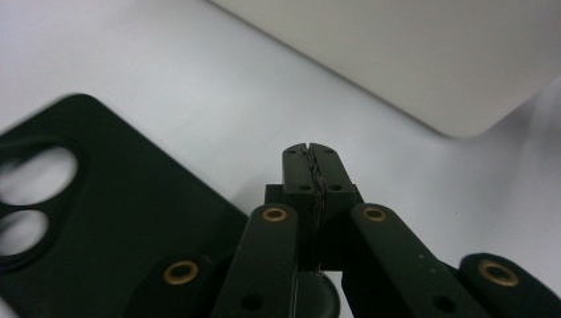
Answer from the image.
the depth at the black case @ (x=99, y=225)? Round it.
Approx. 0.11 m
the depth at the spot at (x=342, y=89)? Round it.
Approx. 0.18 m
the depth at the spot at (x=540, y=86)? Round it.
Approx. 0.12 m
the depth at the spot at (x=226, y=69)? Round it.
Approx. 0.18 m
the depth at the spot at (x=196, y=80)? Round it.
Approx. 0.17 m
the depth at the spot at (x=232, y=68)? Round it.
Approx. 0.18 m
